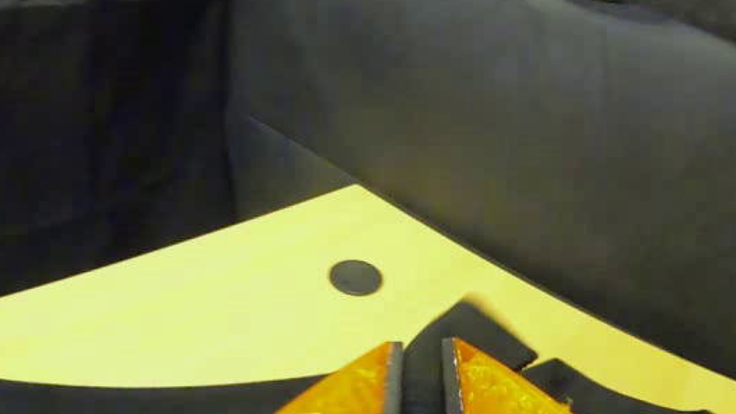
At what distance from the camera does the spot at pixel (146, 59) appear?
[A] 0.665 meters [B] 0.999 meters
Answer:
[A] 0.665 meters
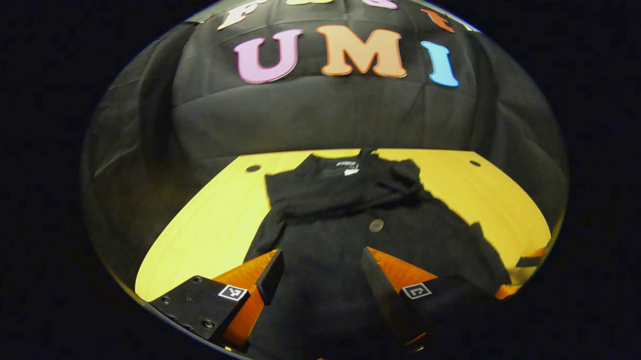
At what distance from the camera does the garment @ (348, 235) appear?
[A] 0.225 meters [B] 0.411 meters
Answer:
[A] 0.225 meters
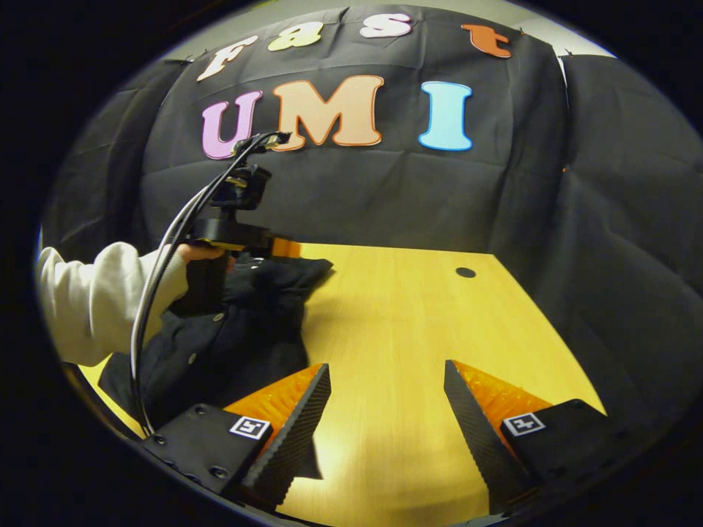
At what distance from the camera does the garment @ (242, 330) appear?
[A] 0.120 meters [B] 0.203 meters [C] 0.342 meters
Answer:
[C] 0.342 meters
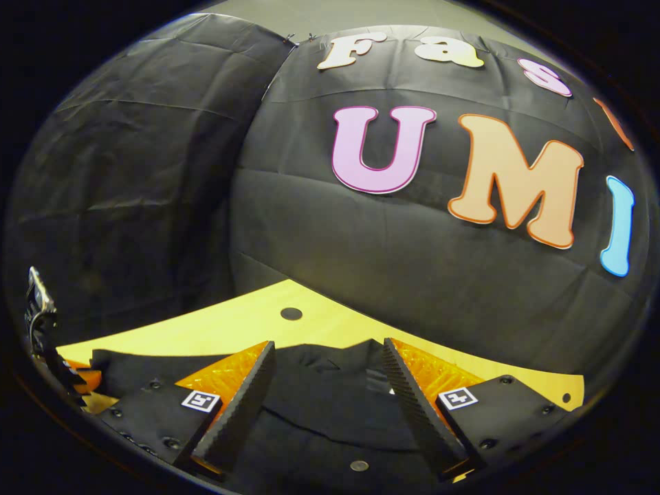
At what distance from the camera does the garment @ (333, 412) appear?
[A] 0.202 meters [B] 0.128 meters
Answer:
[A] 0.202 meters
